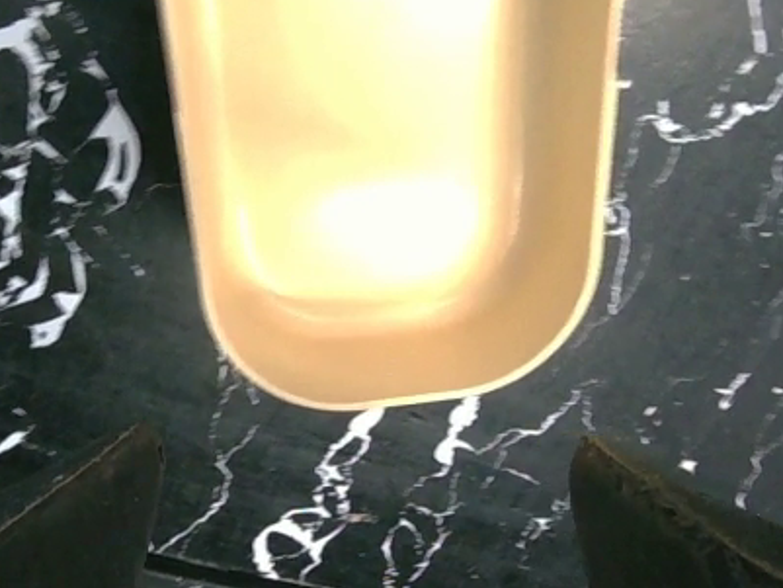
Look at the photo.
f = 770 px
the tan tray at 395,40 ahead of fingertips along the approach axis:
111 mm
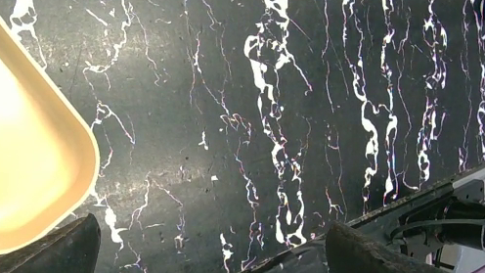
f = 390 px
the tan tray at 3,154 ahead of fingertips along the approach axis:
89 mm
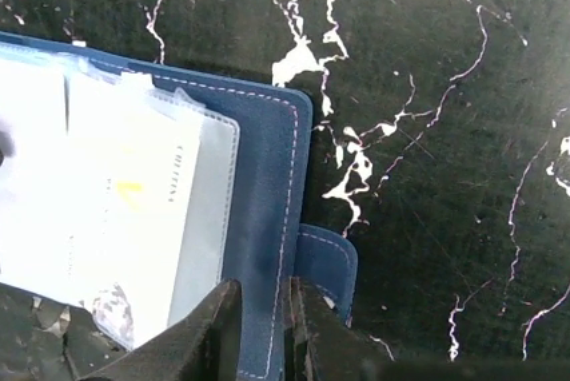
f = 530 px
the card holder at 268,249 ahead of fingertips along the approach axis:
18 mm
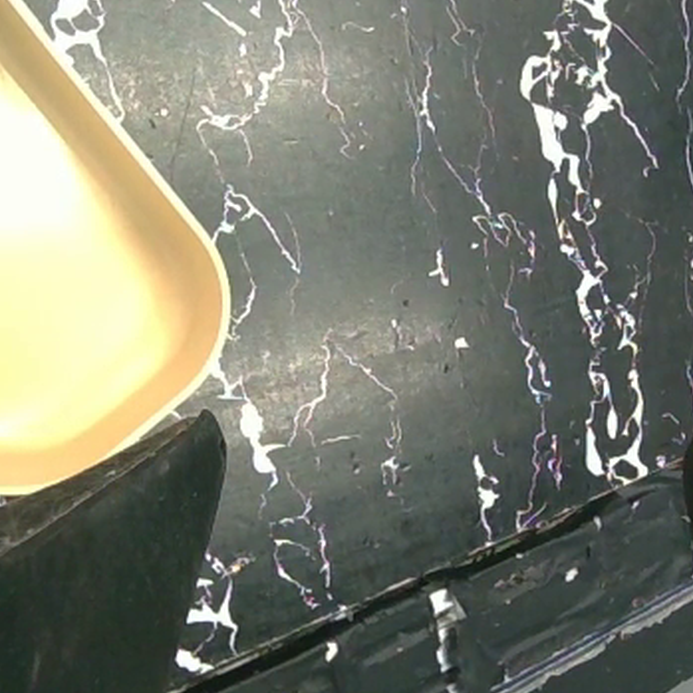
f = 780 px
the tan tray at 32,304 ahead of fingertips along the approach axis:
86 mm
